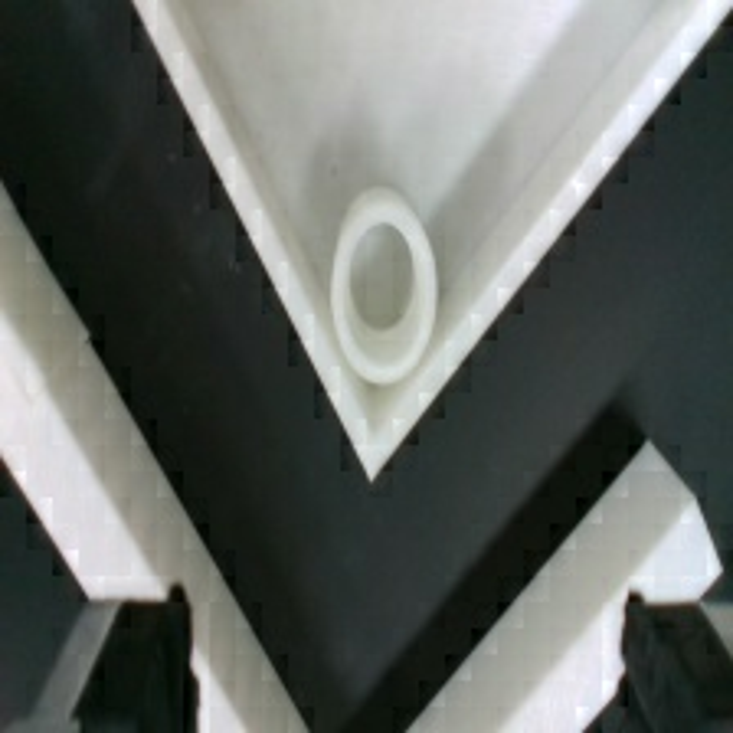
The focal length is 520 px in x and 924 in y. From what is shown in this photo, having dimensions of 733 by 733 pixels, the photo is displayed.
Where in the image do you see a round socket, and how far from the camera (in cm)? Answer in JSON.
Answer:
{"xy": [384, 279], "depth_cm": 18.2}

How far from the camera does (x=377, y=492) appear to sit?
198mm

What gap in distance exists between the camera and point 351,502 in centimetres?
19.8

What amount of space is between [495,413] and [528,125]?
6.0 cm

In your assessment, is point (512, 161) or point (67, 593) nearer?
point (512, 161)

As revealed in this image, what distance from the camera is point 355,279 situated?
0.594 ft

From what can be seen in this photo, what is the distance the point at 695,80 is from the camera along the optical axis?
0.589ft

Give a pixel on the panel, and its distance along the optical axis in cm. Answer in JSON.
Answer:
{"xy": [230, 148], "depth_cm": 15.1}

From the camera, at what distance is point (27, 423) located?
161 mm

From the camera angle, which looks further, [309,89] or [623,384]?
[623,384]

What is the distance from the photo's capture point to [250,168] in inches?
6.22

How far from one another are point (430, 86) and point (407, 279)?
3.7 cm

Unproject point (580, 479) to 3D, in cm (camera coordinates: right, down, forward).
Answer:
(8.1, 2.6, 20.0)

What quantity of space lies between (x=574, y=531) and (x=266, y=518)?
12.0 cm

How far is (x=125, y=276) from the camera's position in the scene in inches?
7.06

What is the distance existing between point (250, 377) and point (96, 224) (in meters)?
0.059

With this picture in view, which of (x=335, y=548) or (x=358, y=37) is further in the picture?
(x=335, y=548)

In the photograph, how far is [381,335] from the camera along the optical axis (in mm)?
179

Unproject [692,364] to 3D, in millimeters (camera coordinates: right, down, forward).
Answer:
(121, 1, 196)
